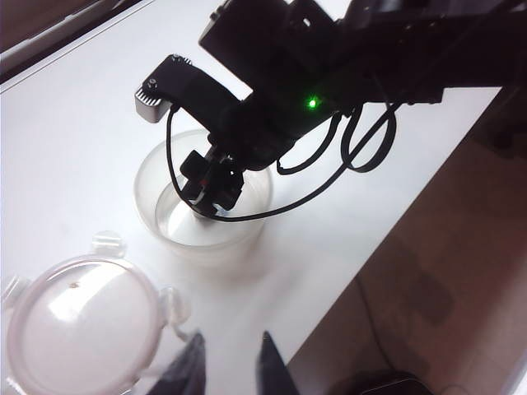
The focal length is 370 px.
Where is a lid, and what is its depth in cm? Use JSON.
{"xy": [76, 325], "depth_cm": 41.3}
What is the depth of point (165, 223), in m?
0.476
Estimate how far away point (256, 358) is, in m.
0.415
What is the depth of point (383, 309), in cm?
116.0
